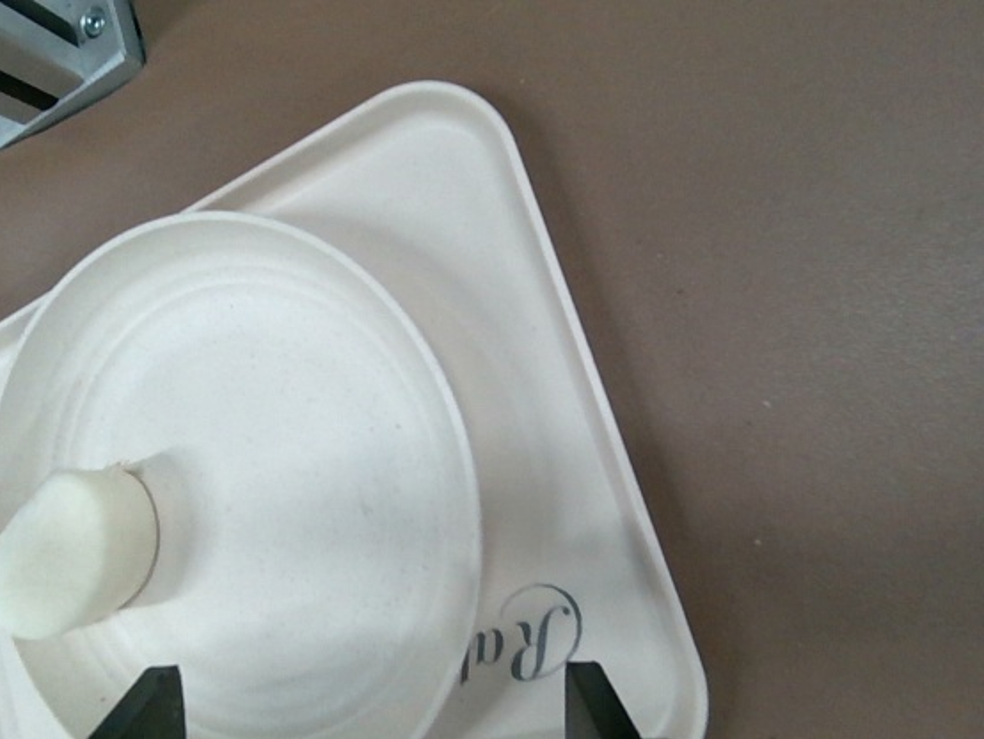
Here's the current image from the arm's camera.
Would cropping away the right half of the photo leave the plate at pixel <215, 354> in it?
yes
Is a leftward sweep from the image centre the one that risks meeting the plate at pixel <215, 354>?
yes
